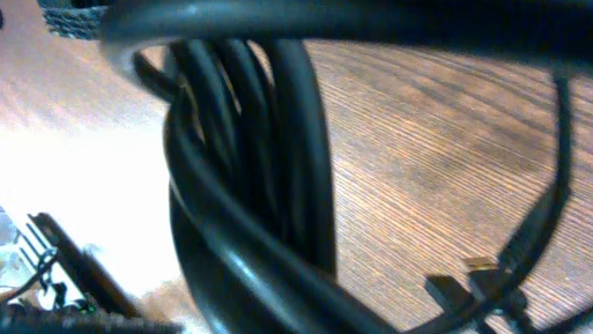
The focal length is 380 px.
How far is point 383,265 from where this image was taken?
0.815ft

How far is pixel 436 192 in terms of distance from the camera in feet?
0.755

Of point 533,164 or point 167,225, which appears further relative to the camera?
point 167,225

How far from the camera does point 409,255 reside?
0.783 ft

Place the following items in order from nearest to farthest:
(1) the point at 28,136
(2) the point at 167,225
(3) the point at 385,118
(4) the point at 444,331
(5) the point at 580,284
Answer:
(5) the point at 580,284
(4) the point at 444,331
(3) the point at 385,118
(2) the point at 167,225
(1) the point at 28,136

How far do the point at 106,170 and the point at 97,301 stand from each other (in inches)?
5.75

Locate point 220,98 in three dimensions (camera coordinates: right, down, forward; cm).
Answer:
(-1.6, -1.5, 8.1)

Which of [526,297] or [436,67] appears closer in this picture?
[526,297]

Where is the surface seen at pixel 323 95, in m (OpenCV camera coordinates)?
(0.020, -0.052, 0.274)

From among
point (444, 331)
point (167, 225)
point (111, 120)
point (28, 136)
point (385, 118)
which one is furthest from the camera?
point (28, 136)

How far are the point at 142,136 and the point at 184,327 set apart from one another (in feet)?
0.644

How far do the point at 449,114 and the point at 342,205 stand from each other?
93mm

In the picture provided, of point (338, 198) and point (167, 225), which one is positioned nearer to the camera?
point (338, 198)

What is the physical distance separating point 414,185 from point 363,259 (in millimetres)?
62

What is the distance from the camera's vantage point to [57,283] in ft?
1.432

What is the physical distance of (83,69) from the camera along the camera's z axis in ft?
1.519

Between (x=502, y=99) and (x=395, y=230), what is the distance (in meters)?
0.101

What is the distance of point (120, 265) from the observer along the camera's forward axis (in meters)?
0.416

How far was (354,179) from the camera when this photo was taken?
0.261m

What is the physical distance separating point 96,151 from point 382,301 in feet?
1.210

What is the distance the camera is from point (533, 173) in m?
0.202

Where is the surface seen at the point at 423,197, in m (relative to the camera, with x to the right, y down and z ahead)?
(0.080, 0.019, 0.235)

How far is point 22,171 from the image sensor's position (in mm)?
557
